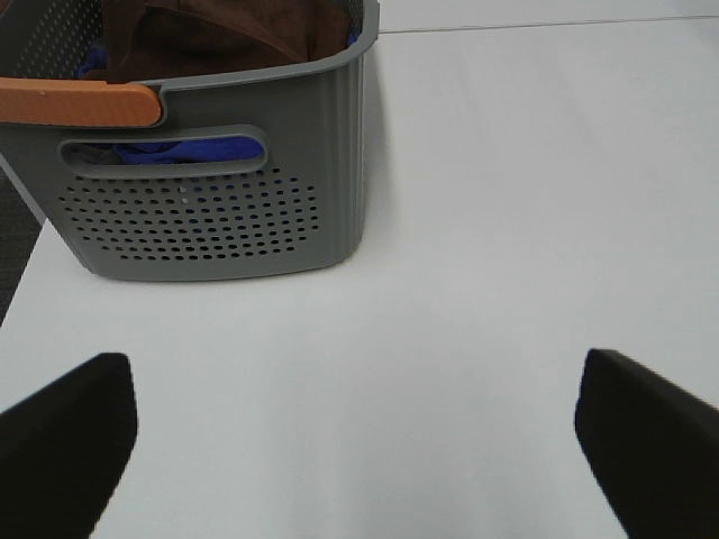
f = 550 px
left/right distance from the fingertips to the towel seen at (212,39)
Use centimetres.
11.3 cm to the left to line up with the towel seen at (212,39).

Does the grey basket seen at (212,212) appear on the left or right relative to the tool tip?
Left, judging by the image.

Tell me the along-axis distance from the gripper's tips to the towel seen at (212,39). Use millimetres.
Looks like 390 mm.

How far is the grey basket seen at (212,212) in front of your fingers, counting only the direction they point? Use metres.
Roughly 0.258 m ahead of the tips.

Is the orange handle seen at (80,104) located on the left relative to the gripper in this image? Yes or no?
yes

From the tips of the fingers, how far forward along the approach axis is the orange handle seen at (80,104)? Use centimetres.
20.2 cm more.

